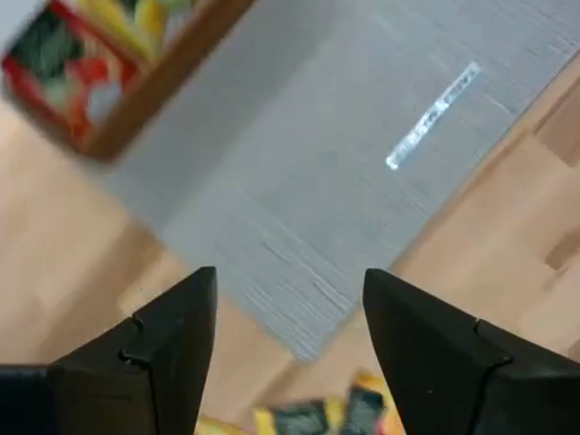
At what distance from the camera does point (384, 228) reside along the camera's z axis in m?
0.305

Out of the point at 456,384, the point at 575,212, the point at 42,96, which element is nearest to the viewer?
the point at 456,384

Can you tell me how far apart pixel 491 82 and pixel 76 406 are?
1.118 ft

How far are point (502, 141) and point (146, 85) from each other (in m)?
0.266

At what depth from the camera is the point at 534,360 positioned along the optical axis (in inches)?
2.51

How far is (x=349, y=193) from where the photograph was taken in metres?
0.307

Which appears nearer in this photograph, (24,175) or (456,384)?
(456,384)

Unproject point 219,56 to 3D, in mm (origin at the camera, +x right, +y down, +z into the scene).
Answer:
(-58, -132, 316)

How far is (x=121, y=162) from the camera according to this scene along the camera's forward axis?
317mm

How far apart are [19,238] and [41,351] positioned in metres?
0.098

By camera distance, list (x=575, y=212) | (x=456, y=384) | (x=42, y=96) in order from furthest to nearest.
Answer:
(x=575, y=212) > (x=42, y=96) > (x=456, y=384)

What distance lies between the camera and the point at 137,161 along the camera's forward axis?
1.038 feet

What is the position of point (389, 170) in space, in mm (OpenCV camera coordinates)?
(75, -36, 306)

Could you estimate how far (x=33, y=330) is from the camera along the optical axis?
1.033 feet

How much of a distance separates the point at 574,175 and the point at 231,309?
0.275m

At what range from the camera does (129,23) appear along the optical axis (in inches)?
10.56

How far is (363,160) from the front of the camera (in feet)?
1.009

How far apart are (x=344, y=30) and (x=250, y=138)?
0.112 m

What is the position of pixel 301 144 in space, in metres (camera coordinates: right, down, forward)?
(0.008, -0.057, 0.310)

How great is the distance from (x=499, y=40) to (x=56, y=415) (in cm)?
35.9

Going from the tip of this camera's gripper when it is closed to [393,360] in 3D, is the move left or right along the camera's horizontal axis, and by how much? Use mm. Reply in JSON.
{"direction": "right", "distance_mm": 21}

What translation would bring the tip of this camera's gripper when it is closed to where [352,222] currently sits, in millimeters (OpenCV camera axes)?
(45, -16, 196)

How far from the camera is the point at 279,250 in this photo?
0.308 m

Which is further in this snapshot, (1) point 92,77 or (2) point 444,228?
(2) point 444,228

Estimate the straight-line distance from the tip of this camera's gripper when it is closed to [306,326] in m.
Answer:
0.206

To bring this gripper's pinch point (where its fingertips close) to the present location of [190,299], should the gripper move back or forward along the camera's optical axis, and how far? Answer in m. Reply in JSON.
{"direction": "back", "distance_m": 0.028}

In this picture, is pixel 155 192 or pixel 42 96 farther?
pixel 155 192
